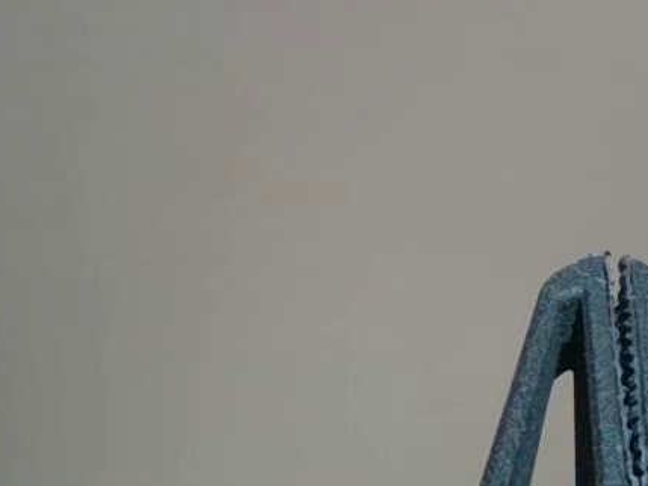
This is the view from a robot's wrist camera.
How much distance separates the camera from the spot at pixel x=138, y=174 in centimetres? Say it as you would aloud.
Sixty-four centimetres
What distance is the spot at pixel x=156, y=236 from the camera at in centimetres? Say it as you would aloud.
Sixty-six centimetres
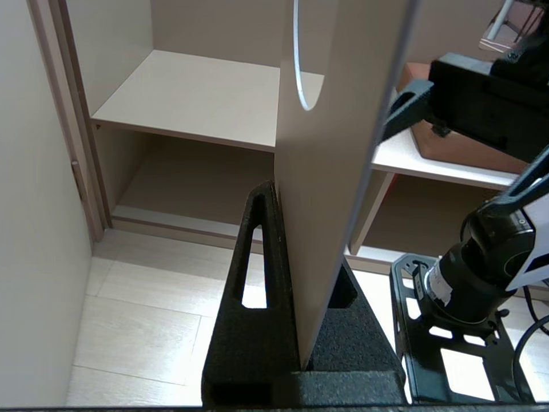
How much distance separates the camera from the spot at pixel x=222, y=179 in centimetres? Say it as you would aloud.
One hundred thirty-four centimetres
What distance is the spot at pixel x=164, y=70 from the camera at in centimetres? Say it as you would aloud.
One hundred ten centimetres
